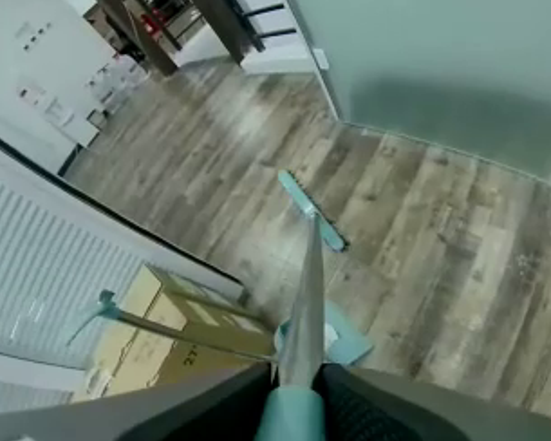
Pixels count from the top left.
What distance is the dustpan @ <344, 335> from the camera at in inches? -> Maybe 30.7 inches.
Is point <420, 219> in excess of 20 inches from the lens? Answer yes or no. -> Yes
Find the distance between point <501, 228> and the camera. Measure in inches. -> It's 27.0 inches away.
Out of point <257, 47> and point <89, 192>, which is closer in? -> Point <257, 47>, it seems.
Tell me the distance from the viewpoint to point <420, 111>. Measure in inches. -> Roughly 33.3 inches.
Depth to point <336, 183>, please. Measure in inches. -> It's about 42.1 inches away.
